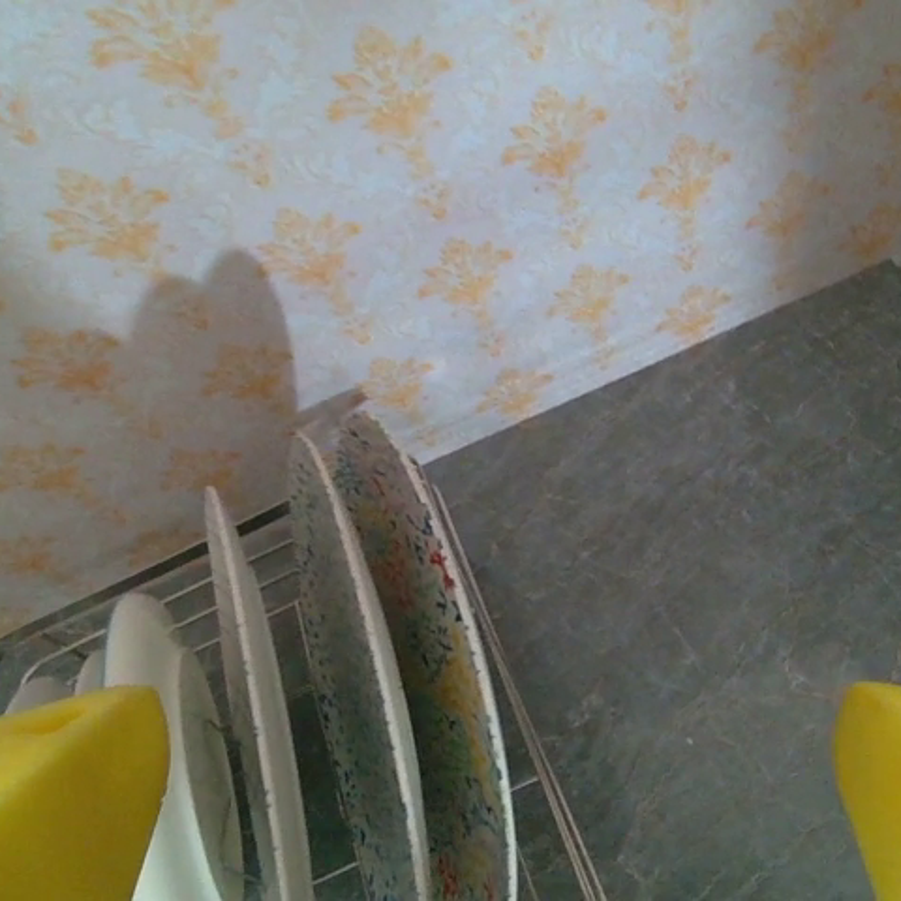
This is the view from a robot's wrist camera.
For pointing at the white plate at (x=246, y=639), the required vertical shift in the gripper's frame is down.
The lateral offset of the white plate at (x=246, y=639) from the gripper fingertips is 4 inches to the left.
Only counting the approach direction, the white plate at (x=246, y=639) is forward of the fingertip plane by 5 inches.
